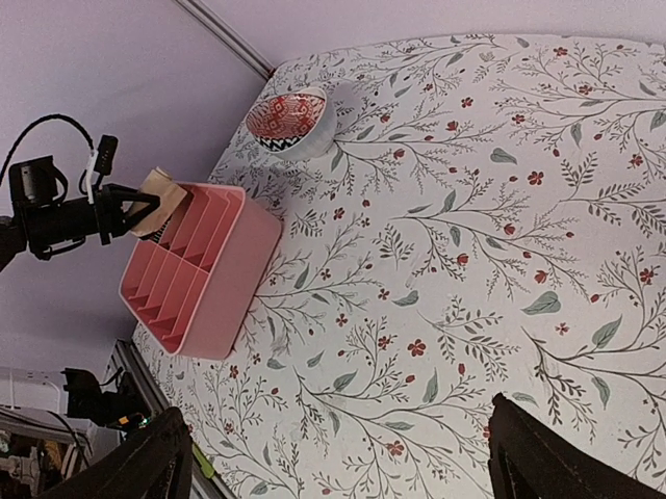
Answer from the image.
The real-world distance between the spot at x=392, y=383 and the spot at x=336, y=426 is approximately eight centimetres.
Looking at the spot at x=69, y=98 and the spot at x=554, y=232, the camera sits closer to the spot at x=554, y=232.
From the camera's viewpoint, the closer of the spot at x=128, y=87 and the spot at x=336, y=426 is the spot at x=336, y=426.
